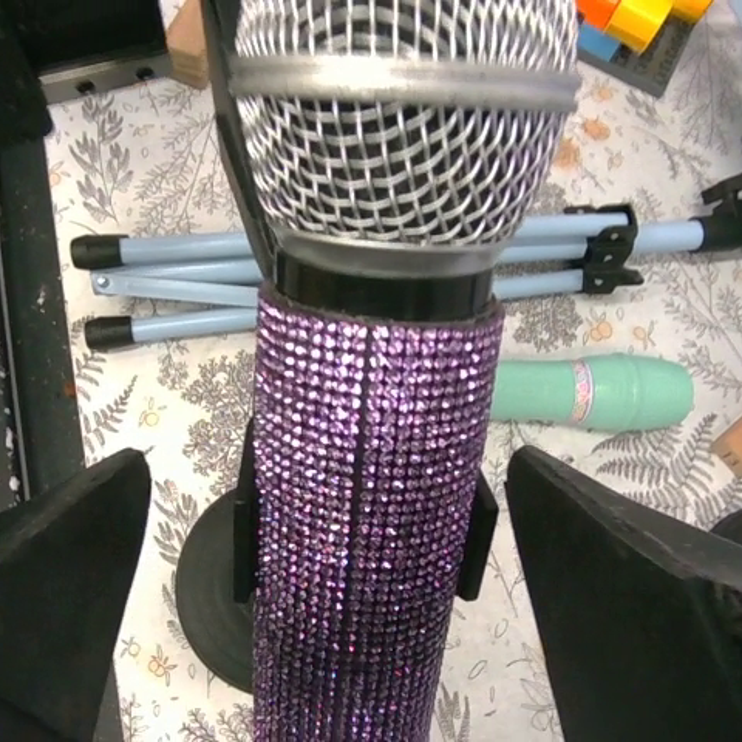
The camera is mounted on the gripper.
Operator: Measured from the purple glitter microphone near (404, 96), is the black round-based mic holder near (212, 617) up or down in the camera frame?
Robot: Down
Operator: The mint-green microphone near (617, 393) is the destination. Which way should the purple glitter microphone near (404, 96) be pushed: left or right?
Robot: Right
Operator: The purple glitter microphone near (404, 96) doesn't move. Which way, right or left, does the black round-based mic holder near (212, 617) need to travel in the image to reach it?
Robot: Right
